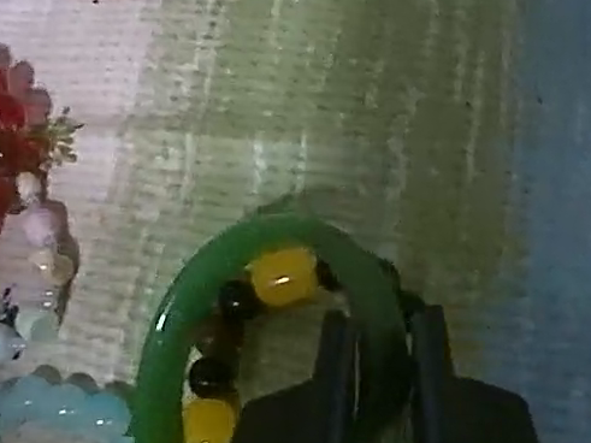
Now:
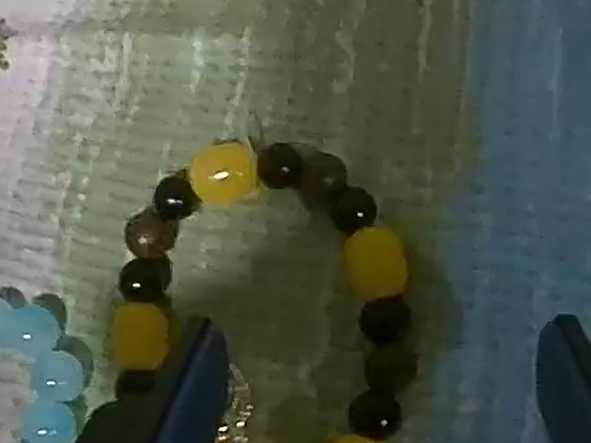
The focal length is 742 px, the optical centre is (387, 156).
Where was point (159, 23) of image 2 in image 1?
[219, 123]
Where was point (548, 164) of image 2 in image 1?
[588, 271]
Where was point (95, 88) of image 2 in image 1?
[160, 186]
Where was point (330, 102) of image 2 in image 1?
[383, 208]
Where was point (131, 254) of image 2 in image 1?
[198, 352]
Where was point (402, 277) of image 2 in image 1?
hidden
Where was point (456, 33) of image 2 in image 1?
[504, 139]
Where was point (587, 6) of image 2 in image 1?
out of view
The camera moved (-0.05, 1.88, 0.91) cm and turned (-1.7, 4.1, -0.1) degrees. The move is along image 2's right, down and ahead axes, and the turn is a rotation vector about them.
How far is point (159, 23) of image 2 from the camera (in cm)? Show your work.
In image 1: (219, 123)
Lens distortion: too large to triangulate
Depth by eye: about 18.0 cm
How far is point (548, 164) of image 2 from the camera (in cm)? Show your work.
In image 1: (588, 271)
Lens distortion: too large to triangulate
Depth by eye: about 15.1 cm
